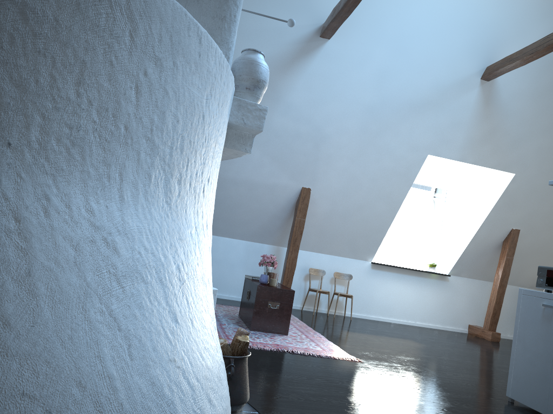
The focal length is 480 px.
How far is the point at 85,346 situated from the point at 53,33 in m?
0.70

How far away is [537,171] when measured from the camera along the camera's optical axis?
7.12 meters

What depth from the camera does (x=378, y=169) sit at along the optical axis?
6936 mm

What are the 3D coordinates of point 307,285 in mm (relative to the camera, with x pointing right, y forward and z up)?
(497, 7801, -1289)

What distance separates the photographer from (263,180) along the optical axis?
694cm

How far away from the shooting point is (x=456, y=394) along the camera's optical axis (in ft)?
12.5

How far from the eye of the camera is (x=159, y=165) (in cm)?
143

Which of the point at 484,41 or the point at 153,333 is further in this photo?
the point at 484,41

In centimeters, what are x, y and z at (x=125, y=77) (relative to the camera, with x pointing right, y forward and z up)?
(-40, 127, 34)

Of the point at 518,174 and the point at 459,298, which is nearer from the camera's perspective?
the point at 518,174

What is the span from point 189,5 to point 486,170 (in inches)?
241

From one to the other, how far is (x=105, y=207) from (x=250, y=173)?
18.6 ft

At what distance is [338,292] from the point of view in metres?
7.57

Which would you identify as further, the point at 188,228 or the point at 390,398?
the point at 390,398

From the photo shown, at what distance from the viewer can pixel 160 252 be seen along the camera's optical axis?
134 cm

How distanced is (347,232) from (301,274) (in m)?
1.02

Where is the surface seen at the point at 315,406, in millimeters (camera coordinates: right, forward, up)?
(240, 2933, -1225)

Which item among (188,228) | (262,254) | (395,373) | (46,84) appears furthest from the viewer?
(262,254)

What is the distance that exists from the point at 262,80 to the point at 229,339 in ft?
9.35

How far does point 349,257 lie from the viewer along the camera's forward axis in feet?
26.1

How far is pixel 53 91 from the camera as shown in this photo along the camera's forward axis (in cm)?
111

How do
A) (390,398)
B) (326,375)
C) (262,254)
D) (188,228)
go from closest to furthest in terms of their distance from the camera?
(188,228), (390,398), (326,375), (262,254)

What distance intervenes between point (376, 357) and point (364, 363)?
457mm
